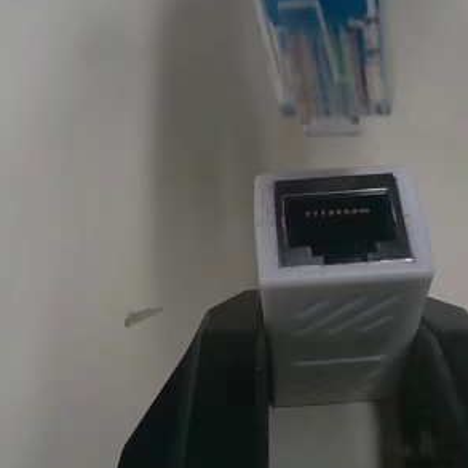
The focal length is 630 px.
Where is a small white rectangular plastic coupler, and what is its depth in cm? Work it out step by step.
Location: (344, 320)
Endpoints: (261, 292), (432, 278)
Size in pixels = √((432 - 261)² + (292 - 278)²) = 172 px
Physical size ≈ 2.0 cm
Depth = focal length × physical size / size in pixels = 630 × 2.0 / 172 = 7.3 cm
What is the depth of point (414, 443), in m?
0.083
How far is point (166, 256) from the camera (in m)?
0.116
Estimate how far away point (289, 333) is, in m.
0.082
